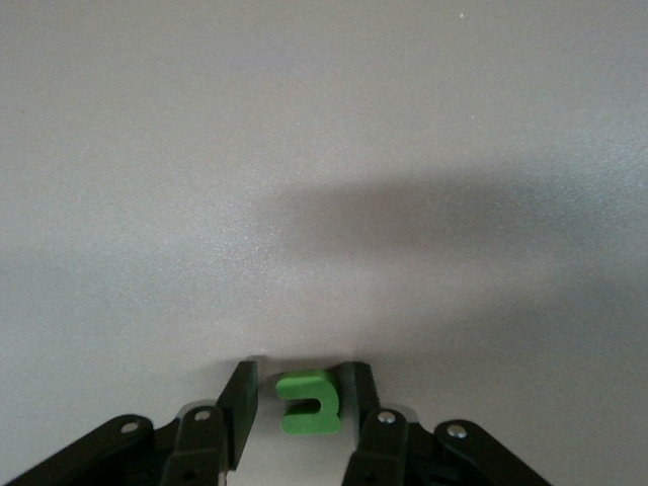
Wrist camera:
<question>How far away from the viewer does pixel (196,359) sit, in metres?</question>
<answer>0.164 metres.</answer>
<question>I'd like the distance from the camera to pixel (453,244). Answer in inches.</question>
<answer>5.9 inches.</answer>
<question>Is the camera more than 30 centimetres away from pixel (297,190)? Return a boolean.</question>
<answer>False</answer>
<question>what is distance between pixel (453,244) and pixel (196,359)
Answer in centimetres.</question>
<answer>11.4 centimetres.</answer>
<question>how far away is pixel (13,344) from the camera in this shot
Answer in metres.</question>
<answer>0.172 metres.</answer>
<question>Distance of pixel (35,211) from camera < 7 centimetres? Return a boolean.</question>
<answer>False</answer>
